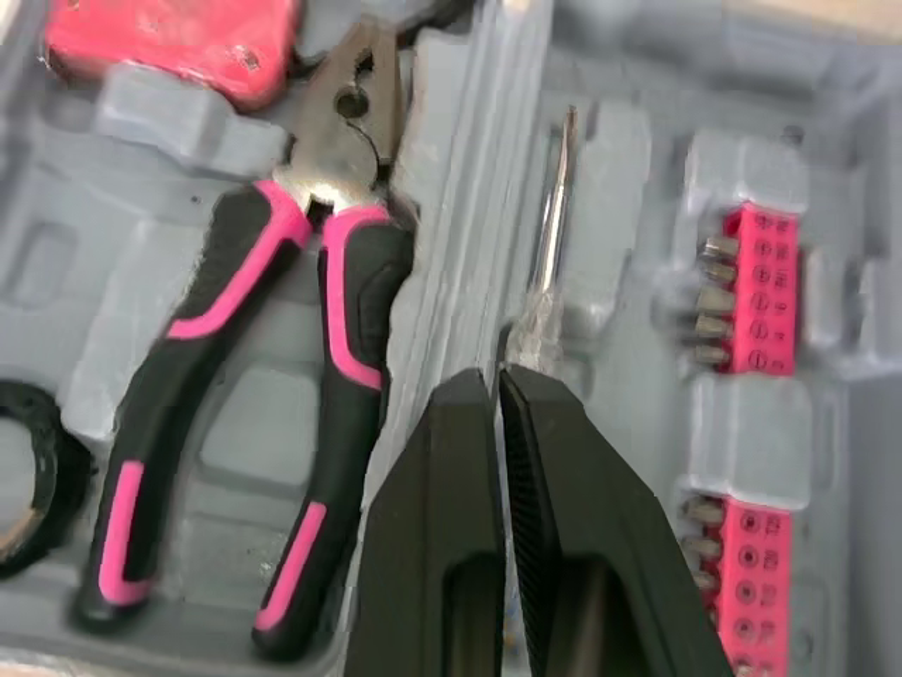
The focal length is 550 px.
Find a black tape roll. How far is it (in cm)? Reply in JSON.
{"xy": [64, 466], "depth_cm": 11.8}
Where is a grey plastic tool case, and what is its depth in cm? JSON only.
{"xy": [781, 109], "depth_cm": 16.6}
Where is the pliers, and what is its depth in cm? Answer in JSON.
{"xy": [333, 175], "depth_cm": 13.8}
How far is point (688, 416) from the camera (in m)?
0.136
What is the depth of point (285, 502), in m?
0.127
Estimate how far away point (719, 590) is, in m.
0.126
